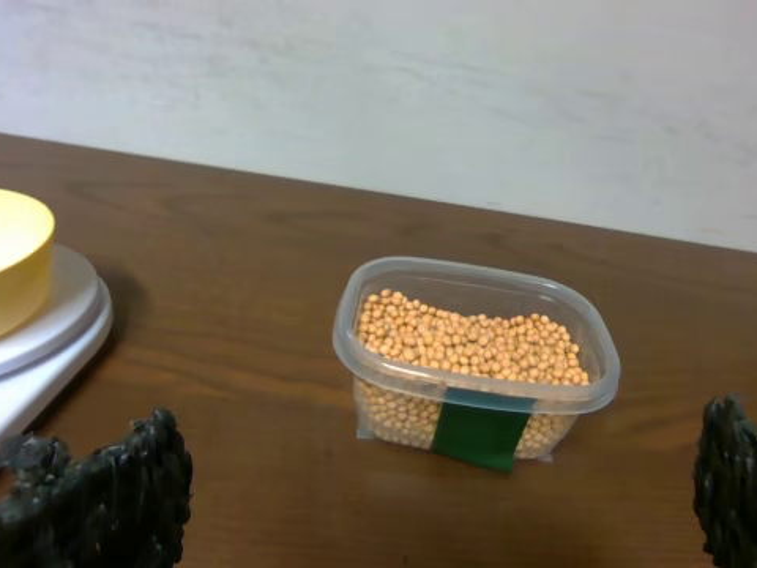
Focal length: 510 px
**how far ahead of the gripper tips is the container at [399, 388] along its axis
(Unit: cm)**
13.5 centimeters.

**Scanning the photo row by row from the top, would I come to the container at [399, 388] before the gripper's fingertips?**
Yes.

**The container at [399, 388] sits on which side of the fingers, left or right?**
Left.

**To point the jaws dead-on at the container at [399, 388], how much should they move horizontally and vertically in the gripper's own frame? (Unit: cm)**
Left 1.7 centimeters, down 8.1 centimeters.

